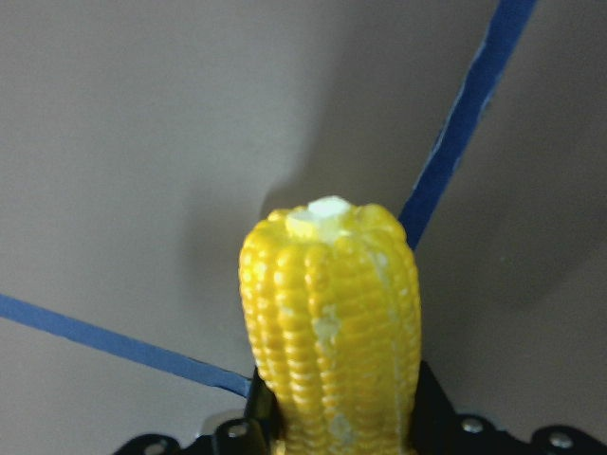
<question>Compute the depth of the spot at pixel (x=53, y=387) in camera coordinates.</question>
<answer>178 millimetres.</answer>
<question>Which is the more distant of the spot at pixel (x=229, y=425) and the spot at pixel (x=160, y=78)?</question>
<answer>The spot at pixel (x=160, y=78).</answer>
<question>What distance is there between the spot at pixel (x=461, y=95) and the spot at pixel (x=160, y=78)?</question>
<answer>93 millimetres.</answer>
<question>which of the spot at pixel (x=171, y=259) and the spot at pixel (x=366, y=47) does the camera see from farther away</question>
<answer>The spot at pixel (x=171, y=259).</answer>
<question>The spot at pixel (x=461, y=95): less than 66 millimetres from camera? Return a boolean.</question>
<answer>False</answer>
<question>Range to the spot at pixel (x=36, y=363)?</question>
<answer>175 millimetres.</answer>
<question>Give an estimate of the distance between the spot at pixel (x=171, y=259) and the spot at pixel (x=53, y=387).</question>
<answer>79 millimetres.</answer>
